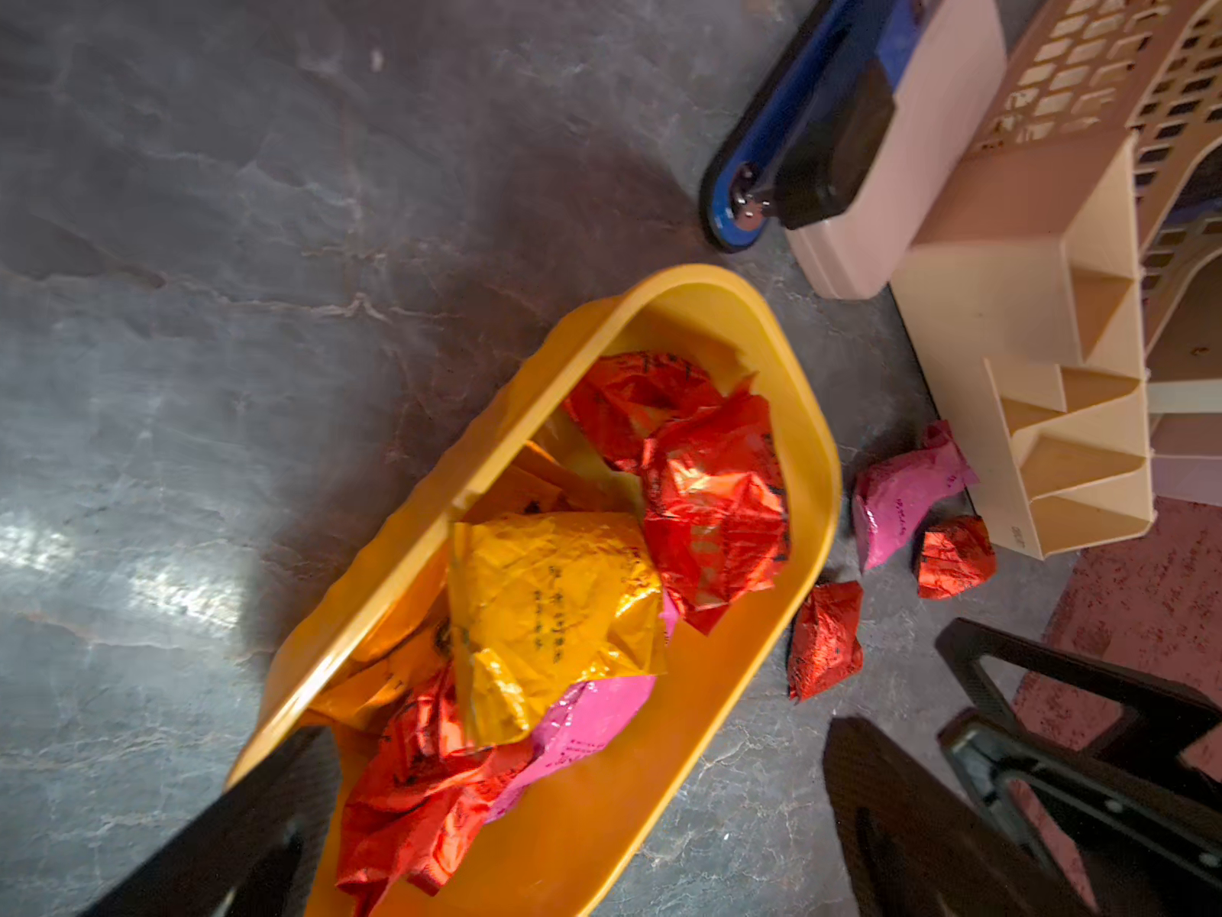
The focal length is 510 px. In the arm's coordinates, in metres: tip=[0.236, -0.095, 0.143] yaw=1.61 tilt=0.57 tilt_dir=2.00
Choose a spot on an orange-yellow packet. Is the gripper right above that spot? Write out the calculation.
Orange-yellow packet: at (554, 581)
Spot straight below the gripper: (488, 614)
Gap right in the picture ≈ 0.023 m
Gap up in the picture ≈ 0.000 m
Picture right, in the arm's axes = (cos(yaw), sin(yaw)) = (cos(1.61), sin(1.61)) = (-0.039, 0.999)
Picture up, in the arm's axes = (-sin(yaw), cos(yaw)) = (-0.999, -0.039)
Move = gap right · picture right + gap up · picture up = 0.023 · (-0.039, 0.999) + 0.000 · (-0.999, -0.039) = (-0.001, 0.023) m
Target = tip + move = (0.236, -0.095) + (-0.001, 0.023) = (0.235, -0.072) m
Length of the move = √((-0.001)² + 0.023²) = 0.023 m
Lined up (within 0.02 m)? 0.023 ≥ 0.02, so no
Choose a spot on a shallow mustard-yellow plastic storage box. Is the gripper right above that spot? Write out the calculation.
Shallow mustard-yellow plastic storage box: at (544, 861)
Spot straight below the gripper: (488, 614)
Gap right in the picture ≈ 0.034 m
Gap up in the picture ≈ -0.145 m
Picture right, in the arm's axes = (cos(yaw), sin(yaw)) = (cos(1.61), sin(1.61)) = (-0.039, 0.999)
Picture up, in the arm's axes = (-sin(yaw), cos(yaw)) = (-0.999, -0.039)
Move = gap right · picture right + gap up · picture up = 0.034 · (-0.039, 0.999) + (-0.145) · (-0.999, -0.039) = (0.144, 0.040) m
Target = tip + move = (0.236, -0.095) + (0.144, 0.040) = (0.380, -0.055) m
Length of the move = √(0.144² + 0.040²) = 0.149 m
Lined up (within 0.02 m)? 0.149 ≥ 0.02, so no
